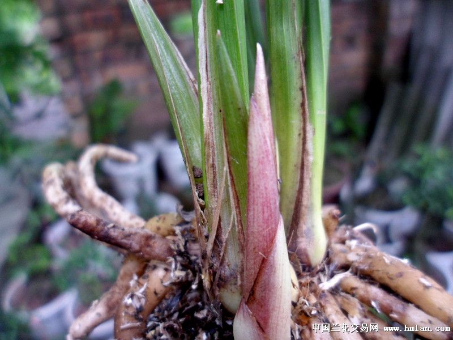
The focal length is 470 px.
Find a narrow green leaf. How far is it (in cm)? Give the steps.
Pixel: (234, 126)
Edge pixels: (218, 34), (244, 221)
Apparent span = √((244 - 218)² + (221 - 34)²) = 189 px
True span ≈ 4.2 cm
Distance = focal length × true span / apparent span = 470 × 4.2 / 189 = 10.4 cm
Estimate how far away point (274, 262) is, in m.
0.105
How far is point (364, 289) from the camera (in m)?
0.121
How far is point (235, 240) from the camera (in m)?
0.112
